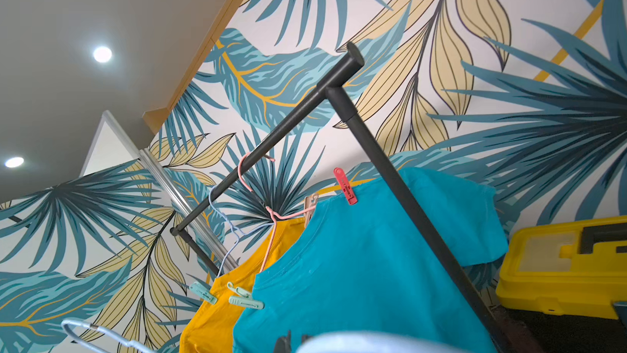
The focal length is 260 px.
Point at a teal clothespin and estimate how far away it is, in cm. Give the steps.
Pixel: (197, 288)
Opposite edges: (191, 284), (216, 301)
Size in pixels = √((216 - 191)² + (301 - 284)²) = 30 px
Actual size ≈ 5.5 cm
Distance from the camera = focal length · actual size / size in pixels = 260 · 5.5 / 30 = 47.7 cm
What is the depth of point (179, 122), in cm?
87.1
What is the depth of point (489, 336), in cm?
36.8
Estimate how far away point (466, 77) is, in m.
0.514
